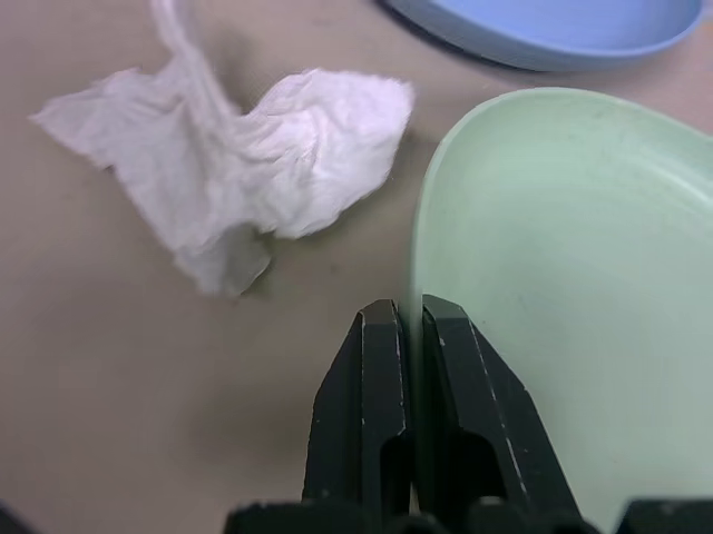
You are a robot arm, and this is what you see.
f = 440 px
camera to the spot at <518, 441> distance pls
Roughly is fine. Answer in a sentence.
From where the picture was taken, the spot at <518, 441> is about 0.06 meters away.
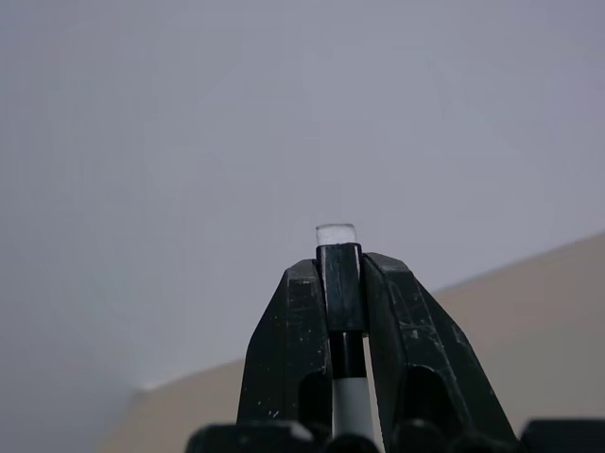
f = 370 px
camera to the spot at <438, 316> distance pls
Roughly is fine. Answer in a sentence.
From where the picture was taken, the spot at <438, 316> is about 0.07 meters away.
